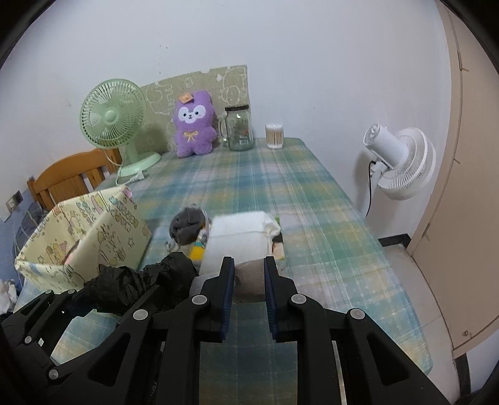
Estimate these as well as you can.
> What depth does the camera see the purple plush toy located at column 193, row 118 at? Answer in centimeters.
The purple plush toy located at column 193, row 118 sits about 52.7 cm away.
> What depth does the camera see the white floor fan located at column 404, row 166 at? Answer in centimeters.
The white floor fan located at column 404, row 166 sits about 46.7 cm away.
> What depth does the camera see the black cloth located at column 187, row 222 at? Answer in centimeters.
The black cloth located at column 187, row 222 sits about 24.8 cm away.
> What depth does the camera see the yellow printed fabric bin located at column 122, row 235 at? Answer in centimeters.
The yellow printed fabric bin located at column 122, row 235 sits about 20.5 cm away.
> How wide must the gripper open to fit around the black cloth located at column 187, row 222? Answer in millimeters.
Looks like 40 mm.
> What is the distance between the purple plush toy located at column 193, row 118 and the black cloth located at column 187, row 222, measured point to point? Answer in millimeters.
Roughly 425 mm in a straight line.
